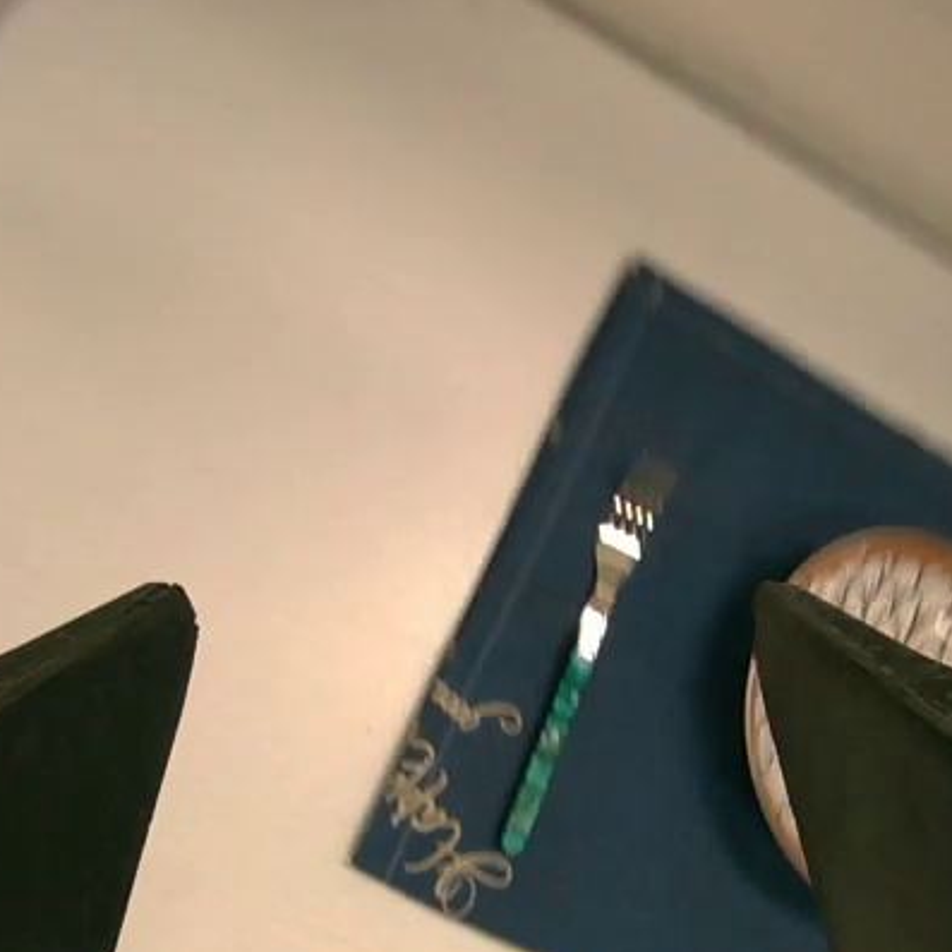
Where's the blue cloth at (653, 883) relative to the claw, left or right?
Compared with the jaws, the blue cloth is off to the right.
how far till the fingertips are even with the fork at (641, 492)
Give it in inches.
Projected onto the approach axis, the distance from the fingertips to the fork comes to 9.9 inches.
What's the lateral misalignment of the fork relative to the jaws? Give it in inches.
The lateral shift required before the jaws line up with the fork is 3.2 inches right.
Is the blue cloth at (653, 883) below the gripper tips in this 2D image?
Yes.
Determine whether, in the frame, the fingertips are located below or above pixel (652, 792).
In the frame, the fingertips are above pixel (652, 792).
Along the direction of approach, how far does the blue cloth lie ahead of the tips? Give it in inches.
Along where the gripper points, the separation between its tips and the blue cloth is 2.5 inches.
